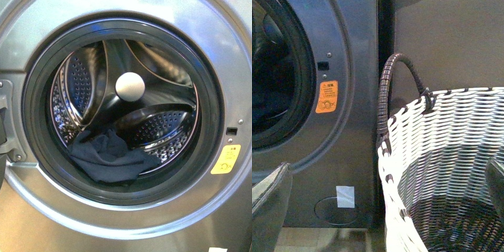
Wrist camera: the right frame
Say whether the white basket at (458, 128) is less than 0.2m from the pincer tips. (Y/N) N
